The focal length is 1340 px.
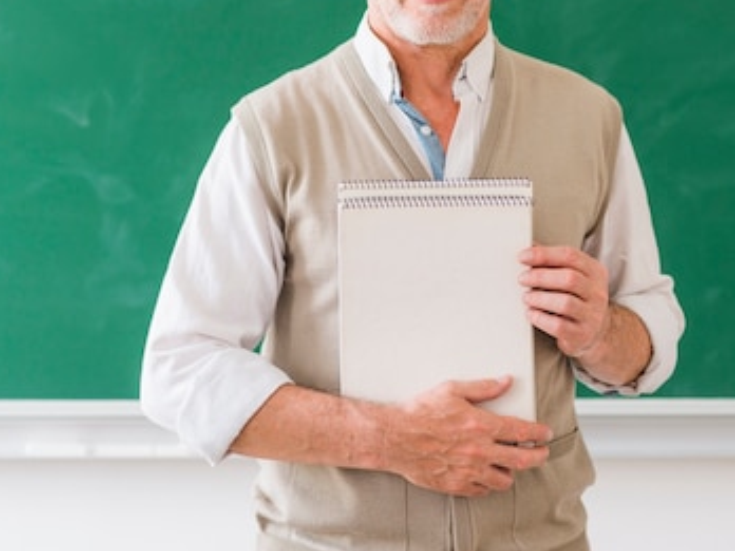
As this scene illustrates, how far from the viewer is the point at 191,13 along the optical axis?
7.14 ft

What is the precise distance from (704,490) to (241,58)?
3.49 ft

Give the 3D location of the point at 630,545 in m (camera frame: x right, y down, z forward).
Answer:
(0.45, 0.46, 2.30)

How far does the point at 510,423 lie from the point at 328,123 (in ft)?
1.25

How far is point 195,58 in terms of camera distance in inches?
86.0

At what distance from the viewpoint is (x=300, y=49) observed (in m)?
2.18

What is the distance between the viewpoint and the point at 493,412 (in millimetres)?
1372

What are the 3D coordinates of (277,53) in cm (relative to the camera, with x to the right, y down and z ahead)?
(-15, -36, 218)

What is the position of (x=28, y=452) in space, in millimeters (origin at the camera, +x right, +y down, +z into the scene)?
(-556, 291, 2256)

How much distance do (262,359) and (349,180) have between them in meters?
0.21

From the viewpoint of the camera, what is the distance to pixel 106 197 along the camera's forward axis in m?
2.21

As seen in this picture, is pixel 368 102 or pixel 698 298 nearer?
pixel 368 102

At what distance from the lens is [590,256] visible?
148cm

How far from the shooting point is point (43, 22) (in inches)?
85.8

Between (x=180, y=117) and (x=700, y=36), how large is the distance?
0.86 metres

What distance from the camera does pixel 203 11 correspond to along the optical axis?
7.14ft

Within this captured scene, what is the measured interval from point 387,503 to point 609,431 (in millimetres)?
892

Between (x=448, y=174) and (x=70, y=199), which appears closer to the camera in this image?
(x=448, y=174)

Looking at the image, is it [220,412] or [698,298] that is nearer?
[220,412]

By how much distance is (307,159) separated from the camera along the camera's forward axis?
1.45 meters

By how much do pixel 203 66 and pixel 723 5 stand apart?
851 millimetres
